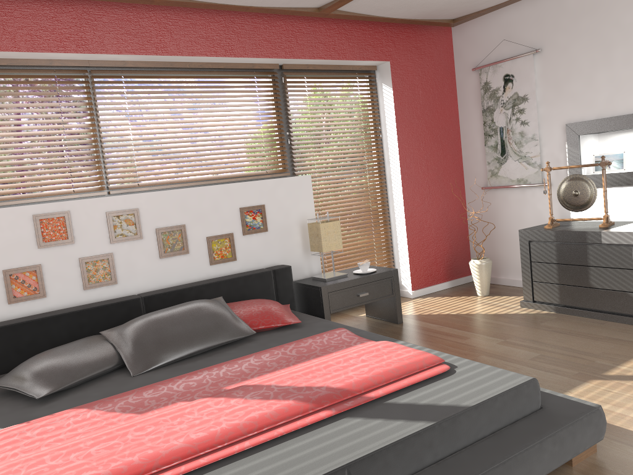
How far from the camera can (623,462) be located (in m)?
2.02

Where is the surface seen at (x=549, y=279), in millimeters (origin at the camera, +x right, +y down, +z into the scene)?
(1713, 312, 4035)

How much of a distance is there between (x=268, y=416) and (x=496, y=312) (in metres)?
2.76

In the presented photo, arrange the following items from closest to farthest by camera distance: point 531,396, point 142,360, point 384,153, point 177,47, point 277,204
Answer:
point 531,396 < point 142,360 < point 177,47 < point 277,204 < point 384,153

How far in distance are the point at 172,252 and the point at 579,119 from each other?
3.22m

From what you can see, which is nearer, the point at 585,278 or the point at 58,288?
the point at 58,288

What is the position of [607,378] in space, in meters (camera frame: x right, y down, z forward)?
(1.47, 0.71, 2.77)

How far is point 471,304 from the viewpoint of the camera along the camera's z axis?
4509mm

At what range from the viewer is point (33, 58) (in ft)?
11.2

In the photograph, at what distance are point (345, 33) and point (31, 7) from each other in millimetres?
2316

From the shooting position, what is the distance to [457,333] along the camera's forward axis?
3.78m

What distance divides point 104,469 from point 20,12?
9.16 ft

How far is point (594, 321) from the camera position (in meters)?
3.71

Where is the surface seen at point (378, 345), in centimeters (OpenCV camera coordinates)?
(29, 51, 257)

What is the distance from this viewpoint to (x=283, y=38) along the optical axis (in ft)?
13.7

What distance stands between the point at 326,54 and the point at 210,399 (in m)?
3.13

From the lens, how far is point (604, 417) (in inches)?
82.2

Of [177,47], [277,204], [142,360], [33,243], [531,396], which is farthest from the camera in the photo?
[277,204]

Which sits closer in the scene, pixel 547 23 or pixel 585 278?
pixel 585 278

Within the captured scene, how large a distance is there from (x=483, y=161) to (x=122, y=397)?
3.89m

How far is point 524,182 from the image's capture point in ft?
15.5

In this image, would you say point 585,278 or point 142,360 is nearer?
point 142,360

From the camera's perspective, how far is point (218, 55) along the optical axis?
3.91 metres
